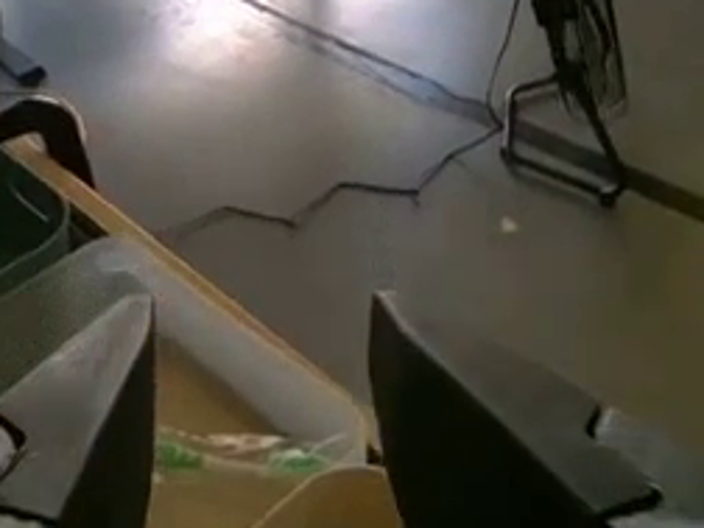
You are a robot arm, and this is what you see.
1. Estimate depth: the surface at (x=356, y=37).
The camera is separated from the surface at (x=356, y=37) by 252.1 centimetres.
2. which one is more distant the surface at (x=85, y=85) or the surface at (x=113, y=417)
Comparing how far the surface at (x=85, y=85) and the surface at (x=113, y=417) are from the camera, the farther is the surface at (x=85, y=85).
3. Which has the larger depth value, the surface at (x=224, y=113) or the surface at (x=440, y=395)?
When the surface at (x=224, y=113) and the surface at (x=440, y=395) are compared by camera distance, the farther is the surface at (x=224, y=113).
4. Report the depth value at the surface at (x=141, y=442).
The distance from the camera to the surface at (x=141, y=442) comes out to 8.7 centimetres.
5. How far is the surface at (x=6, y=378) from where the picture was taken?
The surface at (x=6, y=378) appears at a camera distance of 44.1 centimetres.
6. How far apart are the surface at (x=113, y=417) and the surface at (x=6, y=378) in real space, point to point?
The surface at (x=113, y=417) and the surface at (x=6, y=378) are 40.4 centimetres apart.
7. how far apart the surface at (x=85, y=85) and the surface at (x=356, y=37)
Taking depth into account, the surface at (x=85, y=85) and the surface at (x=356, y=37) are 77.5 centimetres apart.
